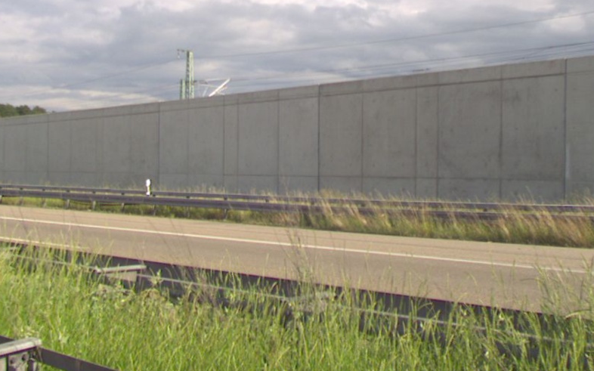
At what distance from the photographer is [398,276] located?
37.4 feet

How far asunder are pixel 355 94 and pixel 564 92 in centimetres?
816

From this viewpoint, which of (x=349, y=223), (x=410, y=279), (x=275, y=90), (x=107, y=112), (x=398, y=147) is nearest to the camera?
(x=410, y=279)

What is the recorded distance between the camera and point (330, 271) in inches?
472

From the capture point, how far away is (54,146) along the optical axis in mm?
42924

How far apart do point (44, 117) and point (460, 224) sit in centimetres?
3056

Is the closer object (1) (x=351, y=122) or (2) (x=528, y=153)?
(2) (x=528, y=153)

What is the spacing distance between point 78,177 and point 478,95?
24.0 m

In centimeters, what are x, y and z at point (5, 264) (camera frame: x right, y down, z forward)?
(-239, 63, 614)

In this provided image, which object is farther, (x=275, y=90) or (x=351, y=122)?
(x=275, y=90)

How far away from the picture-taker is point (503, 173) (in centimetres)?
2569

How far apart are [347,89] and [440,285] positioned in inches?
787

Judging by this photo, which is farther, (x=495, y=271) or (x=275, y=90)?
(x=275, y=90)

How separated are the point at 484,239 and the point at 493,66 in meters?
8.48

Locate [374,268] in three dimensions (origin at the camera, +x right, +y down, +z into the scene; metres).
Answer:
(1.25, 1.30, 12.35)

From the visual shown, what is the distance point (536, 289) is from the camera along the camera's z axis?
10.2 metres

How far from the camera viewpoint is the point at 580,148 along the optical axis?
2413 cm

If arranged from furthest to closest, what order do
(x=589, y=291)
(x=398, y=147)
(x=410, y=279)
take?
(x=398, y=147)
(x=410, y=279)
(x=589, y=291)

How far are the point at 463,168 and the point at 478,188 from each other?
849 millimetres

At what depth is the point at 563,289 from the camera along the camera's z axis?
10327 mm

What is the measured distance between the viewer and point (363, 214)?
22.4m

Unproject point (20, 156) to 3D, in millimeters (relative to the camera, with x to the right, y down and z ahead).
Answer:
(-16730, -1706, 45016)

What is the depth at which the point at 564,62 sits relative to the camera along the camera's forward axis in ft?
80.0
